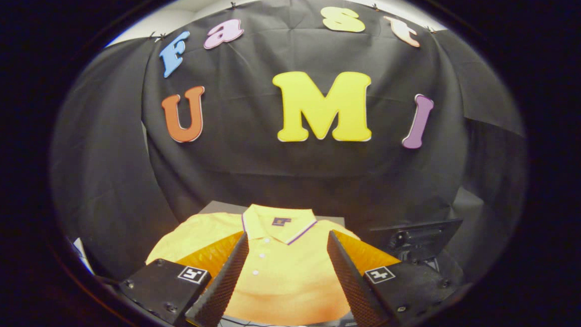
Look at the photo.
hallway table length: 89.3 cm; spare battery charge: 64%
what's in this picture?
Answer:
a yellow polo shirt lies in front of a gripper's two fingers, with colorful letters hung on a black cloth behind it.
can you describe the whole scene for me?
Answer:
it's a round fisheye view with two dark gripper fingers reaching in from the bottom toward a yellow collared shirt. behind the shirt is a black cloth backdrop with colorful letters on it in two rows. the corners of the image are dark.
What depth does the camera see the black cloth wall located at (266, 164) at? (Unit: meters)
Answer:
Maybe 0.728 m.
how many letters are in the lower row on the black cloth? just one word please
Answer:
three
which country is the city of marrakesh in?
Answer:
marrakesh is in morocco.
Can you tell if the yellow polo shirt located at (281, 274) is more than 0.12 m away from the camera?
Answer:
yes
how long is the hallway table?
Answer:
the hallway table is 89.3 cm long.
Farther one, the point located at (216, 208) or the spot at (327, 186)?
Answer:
I think the spot at (327, 186).
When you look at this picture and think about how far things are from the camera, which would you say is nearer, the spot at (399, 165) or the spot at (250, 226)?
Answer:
Closer: the spot at (250, 226)
